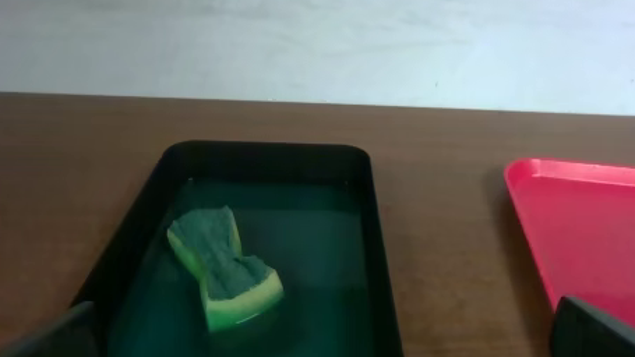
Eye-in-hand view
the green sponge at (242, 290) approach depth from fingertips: 5.9 inches
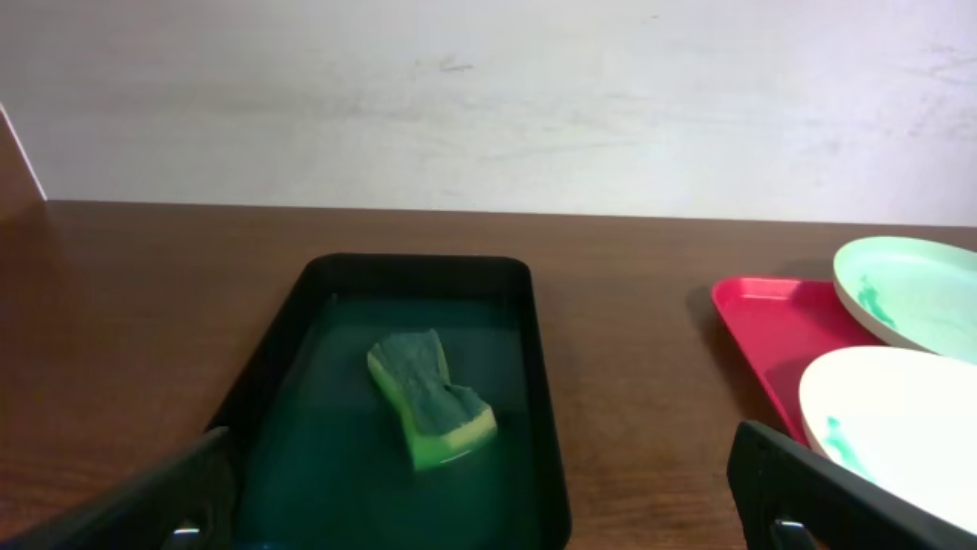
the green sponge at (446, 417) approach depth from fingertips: 6.0 inches
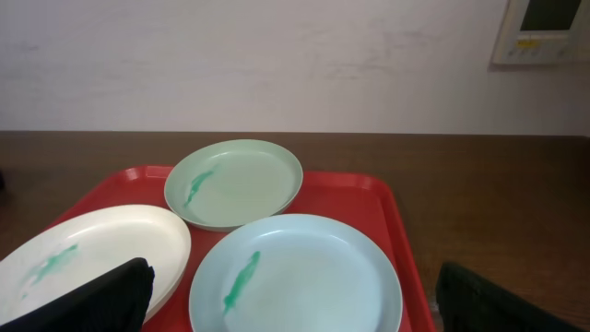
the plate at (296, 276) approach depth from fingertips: 6.0 inches
